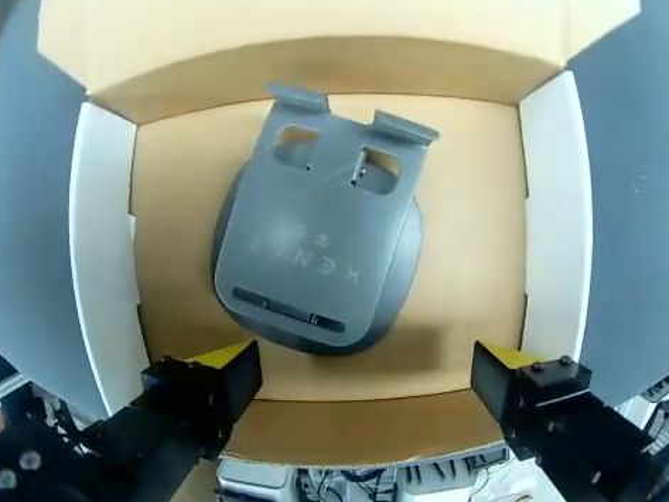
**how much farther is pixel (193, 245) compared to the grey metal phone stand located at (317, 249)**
Around 2.1 centimeters deeper.

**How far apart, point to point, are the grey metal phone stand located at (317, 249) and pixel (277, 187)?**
Around 2.9 centimeters, point to point.

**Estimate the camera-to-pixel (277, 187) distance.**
11.6 centimeters or so.

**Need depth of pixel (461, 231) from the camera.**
12.9 centimeters or so.

